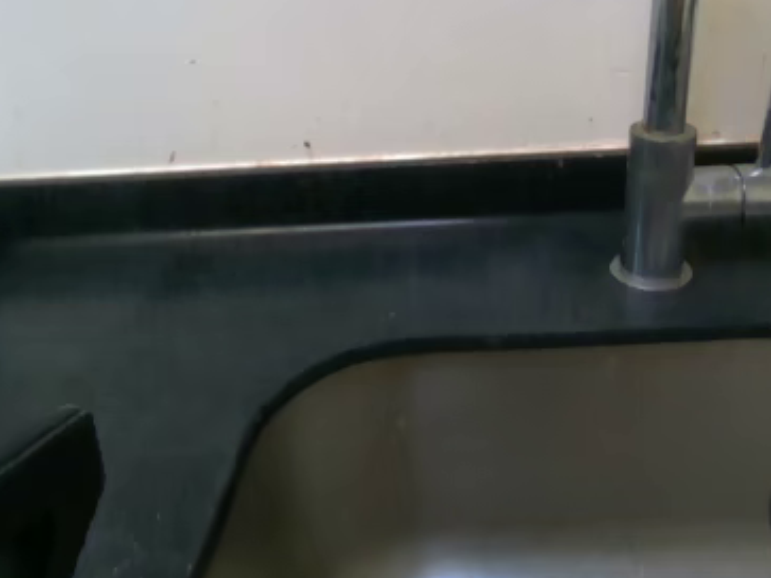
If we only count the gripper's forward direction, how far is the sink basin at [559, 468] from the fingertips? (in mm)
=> 230 mm forward.
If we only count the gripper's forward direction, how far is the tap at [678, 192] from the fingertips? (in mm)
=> 284 mm forward.
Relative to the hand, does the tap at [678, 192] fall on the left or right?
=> Pretty sure it's right.
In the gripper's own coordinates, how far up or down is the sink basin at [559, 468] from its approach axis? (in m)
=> Move the gripper 0.26 m down.
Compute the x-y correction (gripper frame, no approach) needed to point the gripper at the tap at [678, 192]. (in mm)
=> The gripper should go 131 mm to the right and 97 mm down.
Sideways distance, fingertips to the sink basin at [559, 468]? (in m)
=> 0.07 m to the right, more or less.
